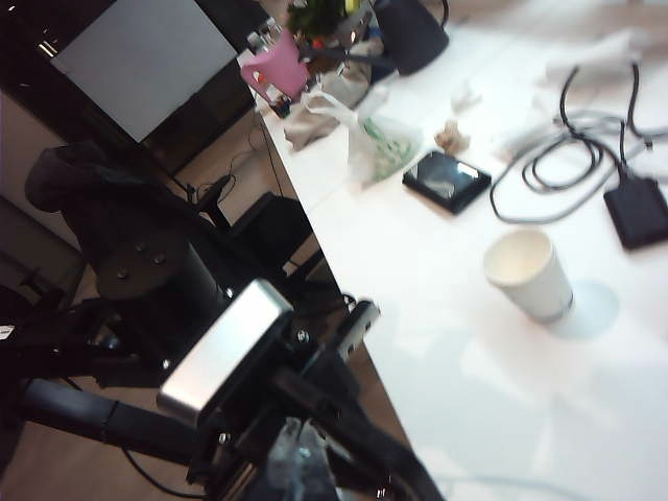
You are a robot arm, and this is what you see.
How much distance separates the camera from point x=73, y=295, in m? Round it.
Answer: About 4.9 m from the camera.
Point x=626, y=336: more than 0.32 m from the lens or not? Answer yes or no.
Answer: yes
What's the distance between point x=201, y=238 and point x=73, y=295, in m? Round it.
Answer: Somewhere around 4.0 m.
For this image, determine the depth of point x=613, y=143. Report lengths in m. Round it.
Answer: I'd say 0.6 m.
Measure how far point x=284, y=102 and point x=613, y=143 are from each other. Report lengths in m. Round it.
Answer: That's roughly 1.2 m.
